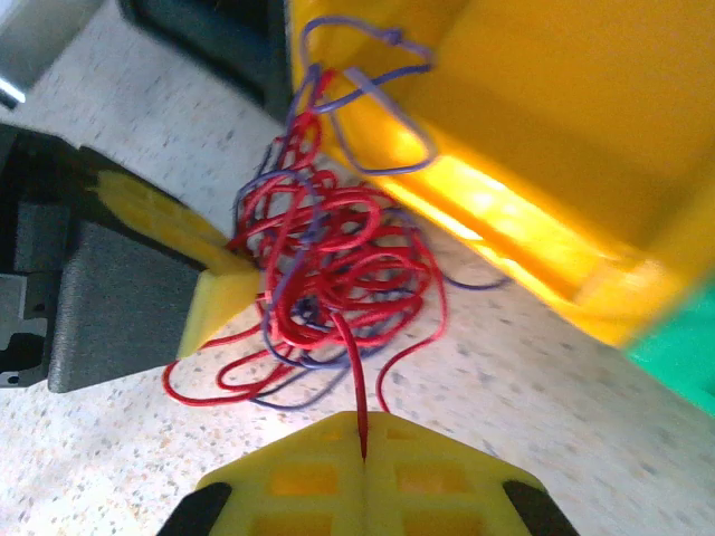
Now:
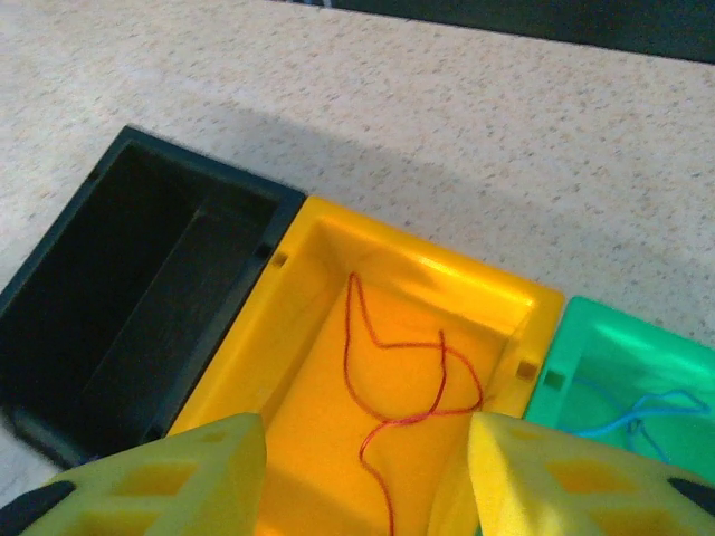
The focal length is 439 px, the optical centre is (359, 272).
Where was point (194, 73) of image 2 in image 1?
out of view
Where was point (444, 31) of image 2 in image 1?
out of view
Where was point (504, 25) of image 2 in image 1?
out of view
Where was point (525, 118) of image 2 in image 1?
out of view
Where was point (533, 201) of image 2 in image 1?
out of view
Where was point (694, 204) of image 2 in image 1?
out of view
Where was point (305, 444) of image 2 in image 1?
[525, 18]
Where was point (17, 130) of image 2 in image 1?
out of view
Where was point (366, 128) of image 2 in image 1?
out of view
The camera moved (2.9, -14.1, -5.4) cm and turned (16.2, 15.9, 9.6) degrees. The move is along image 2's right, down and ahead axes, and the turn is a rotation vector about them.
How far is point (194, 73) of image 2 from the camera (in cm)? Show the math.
Same point in image 1: out of view, so can't triangulate
Depth ≈ 35.6 cm
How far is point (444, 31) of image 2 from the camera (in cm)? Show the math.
Same point in image 1: out of view, so can't triangulate
Depth ≈ 32.8 cm
